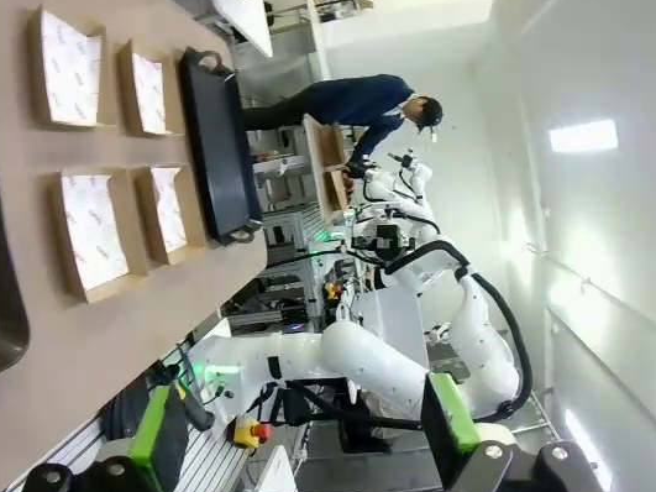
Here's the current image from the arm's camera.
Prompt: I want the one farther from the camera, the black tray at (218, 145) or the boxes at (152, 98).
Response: black tray

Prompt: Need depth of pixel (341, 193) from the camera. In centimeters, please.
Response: 260

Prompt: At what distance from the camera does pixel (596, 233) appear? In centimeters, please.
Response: 250

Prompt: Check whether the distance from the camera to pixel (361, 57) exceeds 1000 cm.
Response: no

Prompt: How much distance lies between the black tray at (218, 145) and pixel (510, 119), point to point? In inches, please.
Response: 140

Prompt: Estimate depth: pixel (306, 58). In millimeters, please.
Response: 3747

